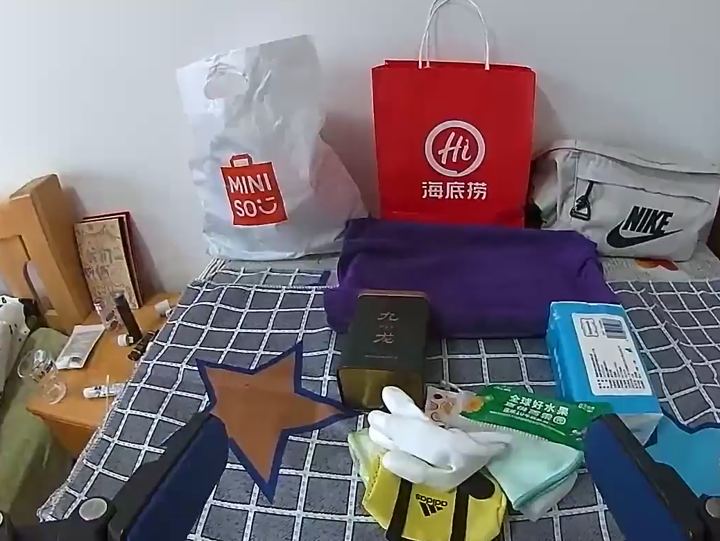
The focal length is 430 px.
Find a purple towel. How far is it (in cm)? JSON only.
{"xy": [489, 280], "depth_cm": 58.4}
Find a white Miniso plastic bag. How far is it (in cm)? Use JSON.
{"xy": [277, 193], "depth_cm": 53.7}
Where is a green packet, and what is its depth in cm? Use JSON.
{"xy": [551, 419], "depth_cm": 34.2}
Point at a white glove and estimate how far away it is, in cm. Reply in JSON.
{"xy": [427, 453], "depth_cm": 29.5}
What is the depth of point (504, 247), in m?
0.637
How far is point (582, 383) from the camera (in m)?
0.363
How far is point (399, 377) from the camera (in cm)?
37.9
